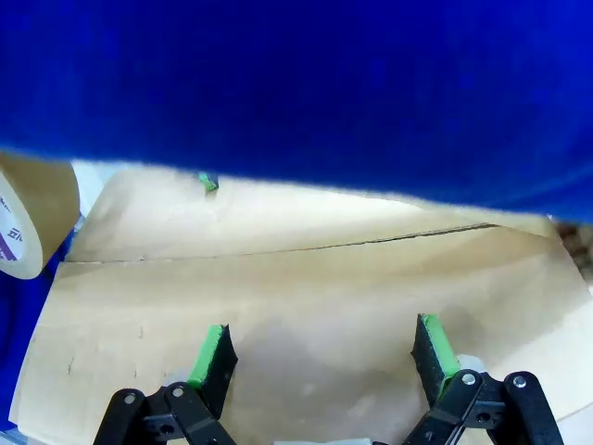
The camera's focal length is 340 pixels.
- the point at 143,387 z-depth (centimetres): 14
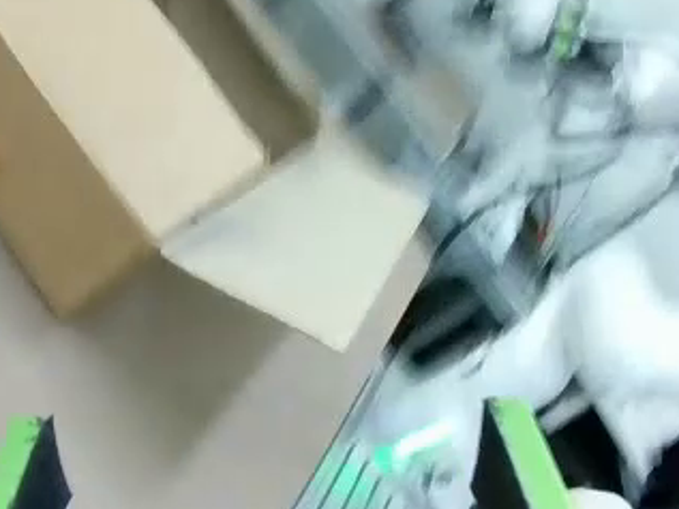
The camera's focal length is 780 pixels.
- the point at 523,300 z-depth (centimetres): 214
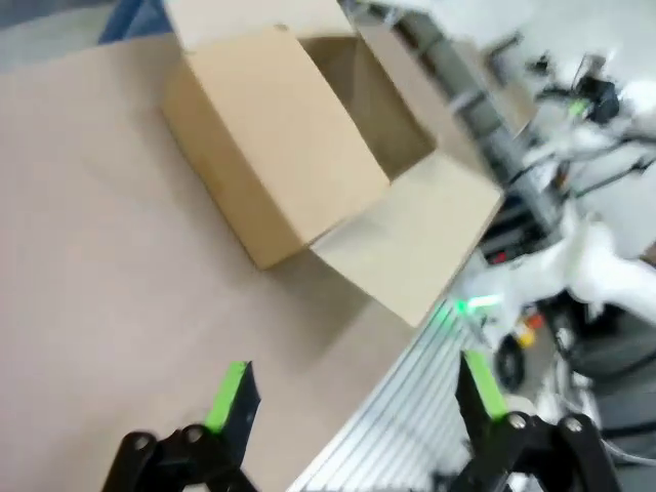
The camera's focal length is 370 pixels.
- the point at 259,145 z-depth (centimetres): 35
